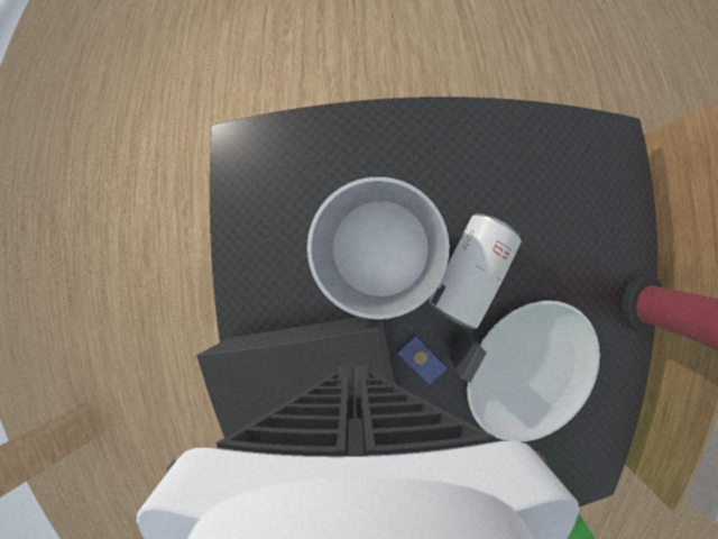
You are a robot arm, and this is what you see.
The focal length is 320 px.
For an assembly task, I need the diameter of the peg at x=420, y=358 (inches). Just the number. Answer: 0.6
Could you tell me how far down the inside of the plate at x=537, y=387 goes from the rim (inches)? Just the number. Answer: 0.8
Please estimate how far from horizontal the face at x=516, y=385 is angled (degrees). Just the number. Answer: 0
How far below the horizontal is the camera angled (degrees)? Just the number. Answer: 84
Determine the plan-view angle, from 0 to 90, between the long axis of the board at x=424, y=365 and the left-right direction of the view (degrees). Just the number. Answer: 45
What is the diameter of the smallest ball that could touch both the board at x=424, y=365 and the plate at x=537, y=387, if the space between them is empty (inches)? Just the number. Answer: 1.1
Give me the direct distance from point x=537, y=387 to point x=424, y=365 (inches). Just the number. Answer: 7.0
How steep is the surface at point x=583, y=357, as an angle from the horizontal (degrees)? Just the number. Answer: 26
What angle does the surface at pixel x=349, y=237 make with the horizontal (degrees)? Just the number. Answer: 0
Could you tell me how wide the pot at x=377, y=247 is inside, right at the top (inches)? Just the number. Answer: 5.2
